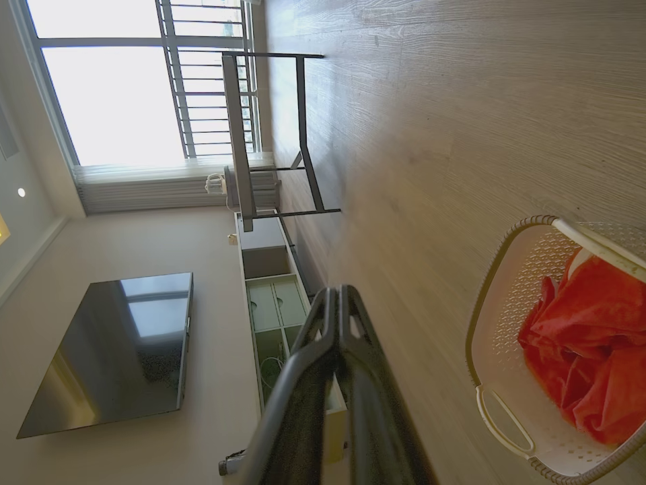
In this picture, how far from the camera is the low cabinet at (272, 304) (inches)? approximately 73.0 in
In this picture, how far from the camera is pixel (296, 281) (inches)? approximately 80.9 in
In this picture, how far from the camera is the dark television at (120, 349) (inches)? approximately 74.7 in
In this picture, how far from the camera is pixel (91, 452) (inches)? approximately 59.4 in
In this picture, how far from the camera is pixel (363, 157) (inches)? approximately 49.6 in
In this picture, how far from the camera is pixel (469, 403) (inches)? approximately 30.4 in
